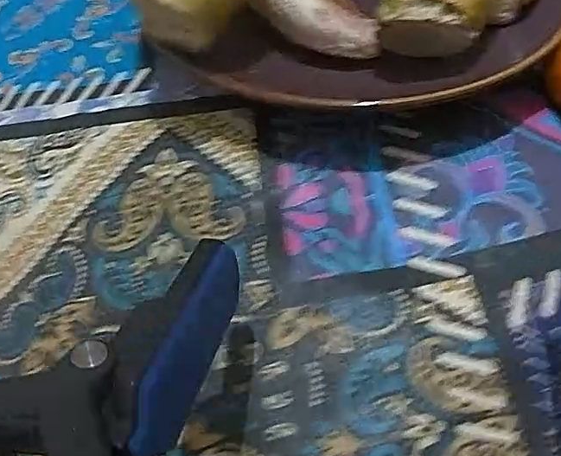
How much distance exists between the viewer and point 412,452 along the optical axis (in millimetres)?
125

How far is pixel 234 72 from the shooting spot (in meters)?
0.171

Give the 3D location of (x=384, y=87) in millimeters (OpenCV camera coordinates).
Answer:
(33, -45, 163)

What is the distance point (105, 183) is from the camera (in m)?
0.176

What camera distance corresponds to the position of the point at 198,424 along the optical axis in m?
0.136

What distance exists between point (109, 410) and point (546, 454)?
0.105m

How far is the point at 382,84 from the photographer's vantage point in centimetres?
16.7

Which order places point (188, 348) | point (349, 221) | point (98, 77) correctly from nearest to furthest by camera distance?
point (188, 348) < point (349, 221) < point (98, 77)

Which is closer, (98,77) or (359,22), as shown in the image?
(359,22)

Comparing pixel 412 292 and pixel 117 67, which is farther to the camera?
pixel 117 67

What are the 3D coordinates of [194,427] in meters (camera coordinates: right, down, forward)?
(-0.025, 0.054, 0.135)

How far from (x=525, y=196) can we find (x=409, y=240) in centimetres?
4.1

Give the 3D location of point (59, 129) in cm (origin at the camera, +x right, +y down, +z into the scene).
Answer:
(-8.7, -3.3, 19.1)

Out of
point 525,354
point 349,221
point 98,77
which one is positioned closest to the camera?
point 525,354

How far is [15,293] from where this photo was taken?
0.160 m

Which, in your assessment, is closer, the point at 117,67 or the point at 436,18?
the point at 436,18

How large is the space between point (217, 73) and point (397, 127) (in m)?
0.063

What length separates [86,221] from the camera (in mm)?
170

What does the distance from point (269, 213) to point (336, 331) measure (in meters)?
0.043

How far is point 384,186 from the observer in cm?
16.3

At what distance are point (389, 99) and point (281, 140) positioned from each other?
41 millimetres

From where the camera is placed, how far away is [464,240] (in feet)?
0.495

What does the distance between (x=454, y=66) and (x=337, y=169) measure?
53 millimetres
